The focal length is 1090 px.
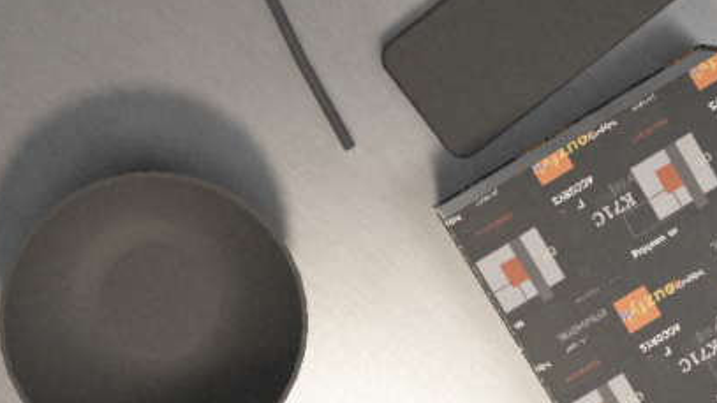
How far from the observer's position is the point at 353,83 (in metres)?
0.58

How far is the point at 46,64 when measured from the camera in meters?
0.56

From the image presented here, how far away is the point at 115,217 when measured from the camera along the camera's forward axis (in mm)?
566

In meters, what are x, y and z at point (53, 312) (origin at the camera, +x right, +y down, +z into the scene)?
(-0.162, 0.059, 0.570)

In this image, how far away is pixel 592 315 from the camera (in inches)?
22.96

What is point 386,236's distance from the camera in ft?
1.96

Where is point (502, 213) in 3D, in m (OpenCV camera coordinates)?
(0.073, 0.006, 0.567)

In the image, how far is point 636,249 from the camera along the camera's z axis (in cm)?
57.9

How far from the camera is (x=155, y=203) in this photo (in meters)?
0.56

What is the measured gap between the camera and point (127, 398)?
585 mm
